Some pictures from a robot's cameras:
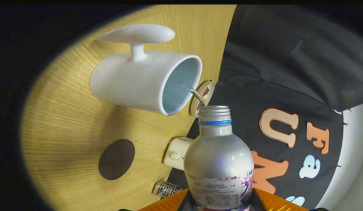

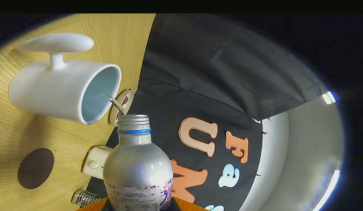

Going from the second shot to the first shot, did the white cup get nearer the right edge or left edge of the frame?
right edge
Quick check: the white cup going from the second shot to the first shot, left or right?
right
